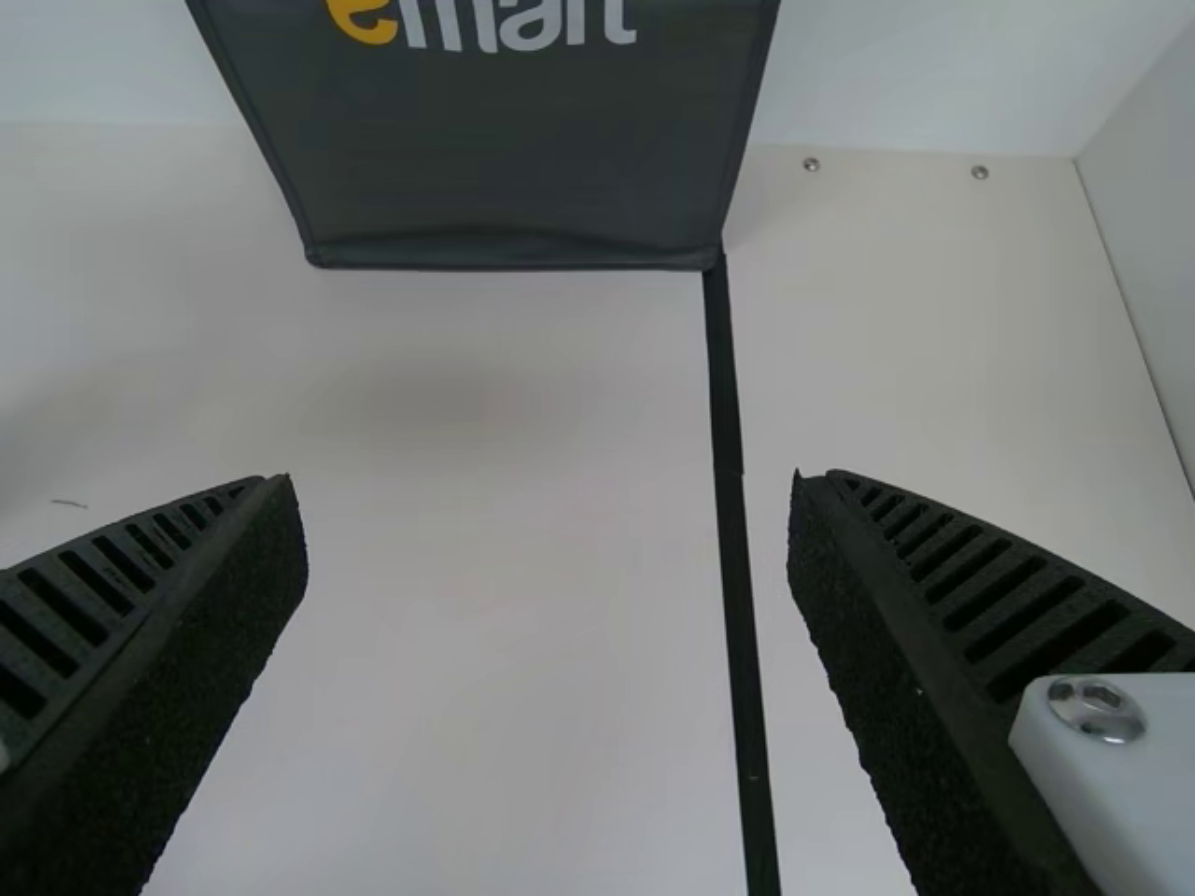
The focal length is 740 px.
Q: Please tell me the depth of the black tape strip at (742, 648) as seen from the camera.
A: about 0.427 m
